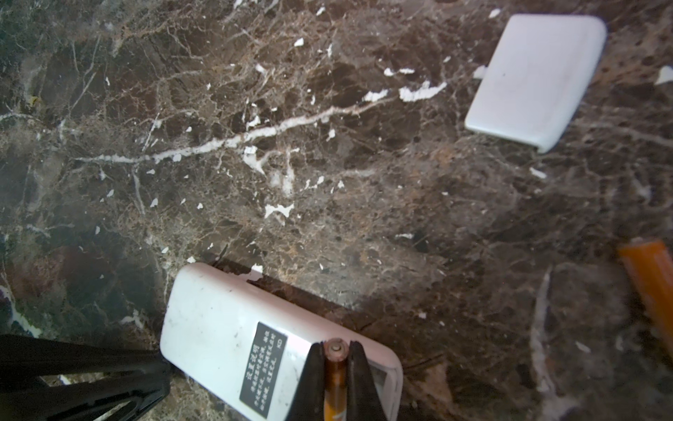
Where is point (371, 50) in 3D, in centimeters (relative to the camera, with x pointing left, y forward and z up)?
(-2.0, 12.5, 8.4)

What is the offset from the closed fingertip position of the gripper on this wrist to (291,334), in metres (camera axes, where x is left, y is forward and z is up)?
(0.018, 0.014, 0.001)

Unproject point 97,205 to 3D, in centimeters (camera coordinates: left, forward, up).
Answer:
(19.9, 19.8, 1.1)

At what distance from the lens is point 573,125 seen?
9.3 centimetres

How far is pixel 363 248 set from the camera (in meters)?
0.118

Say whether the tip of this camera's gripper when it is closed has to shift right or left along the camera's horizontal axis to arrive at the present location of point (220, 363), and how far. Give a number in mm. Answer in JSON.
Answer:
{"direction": "left", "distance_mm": 57}

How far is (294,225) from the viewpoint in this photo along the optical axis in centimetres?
13.3

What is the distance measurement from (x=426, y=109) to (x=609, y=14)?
71 mm

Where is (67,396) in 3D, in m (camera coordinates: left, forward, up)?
(0.123, 0.109, -0.077)

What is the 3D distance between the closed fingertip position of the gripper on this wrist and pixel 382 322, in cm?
3.0

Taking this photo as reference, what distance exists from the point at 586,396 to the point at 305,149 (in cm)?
15.3

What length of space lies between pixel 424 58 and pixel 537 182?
7.4 cm

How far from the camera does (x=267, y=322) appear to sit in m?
0.113

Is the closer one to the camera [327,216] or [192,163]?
[327,216]

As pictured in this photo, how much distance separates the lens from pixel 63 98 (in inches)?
9.12

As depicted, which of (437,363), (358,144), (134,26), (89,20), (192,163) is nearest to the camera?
(437,363)

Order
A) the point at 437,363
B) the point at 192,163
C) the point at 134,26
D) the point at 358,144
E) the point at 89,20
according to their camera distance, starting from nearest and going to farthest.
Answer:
1. the point at 437,363
2. the point at 358,144
3. the point at 192,163
4. the point at 134,26
5. the point at 89,20

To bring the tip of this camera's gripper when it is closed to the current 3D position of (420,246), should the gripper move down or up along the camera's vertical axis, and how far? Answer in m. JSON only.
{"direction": "up", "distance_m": 0.038}

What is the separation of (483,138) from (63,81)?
0.370 m

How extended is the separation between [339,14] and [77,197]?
25.9 centimetres

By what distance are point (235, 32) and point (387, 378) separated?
20.9 centimetres

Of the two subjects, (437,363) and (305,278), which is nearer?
(437,363)

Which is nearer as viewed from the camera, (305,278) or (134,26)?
(305,278)

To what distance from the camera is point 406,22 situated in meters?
0.120

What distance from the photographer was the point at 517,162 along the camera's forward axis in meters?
0.099

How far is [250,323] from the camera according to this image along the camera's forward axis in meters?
0.116

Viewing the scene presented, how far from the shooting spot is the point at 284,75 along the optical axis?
14.3 cm
